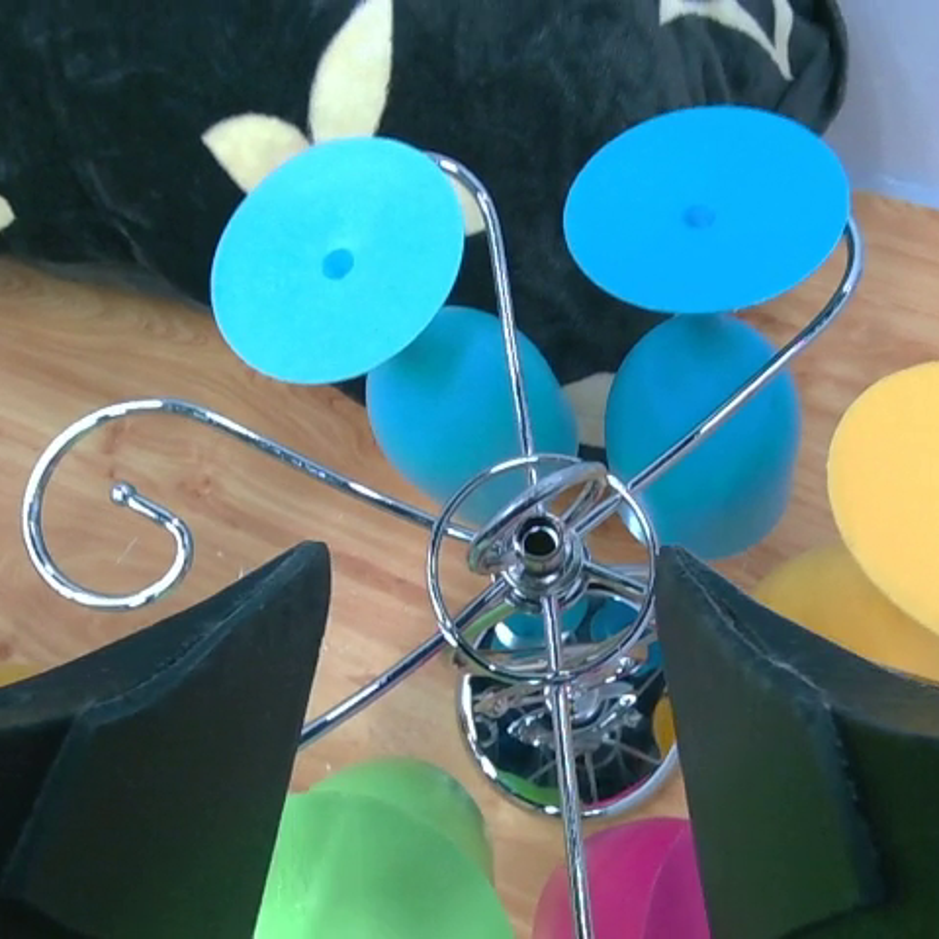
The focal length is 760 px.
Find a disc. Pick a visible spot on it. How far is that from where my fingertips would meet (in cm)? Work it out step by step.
Where the fingertips would meet: at (489, 564), depth: about 14.9 cm
Disc: at (709, 210), depth: about 20.6 cm
Ahead = object depth - fingertip depth = 20.6 - 14.9 = 5.7 cm
Right of the fingertips: about 5.7 cm
Down from the fingertips: about -8.8 cm
Total distance = sqrt(ahead^2 + right^2 + down^2) = sqrt(5.7^2 + 5.7^2 + (-8.8)^2) = 11.9 cm
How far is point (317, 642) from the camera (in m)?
0.14
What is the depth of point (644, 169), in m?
0.22
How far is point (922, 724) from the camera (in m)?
0.07
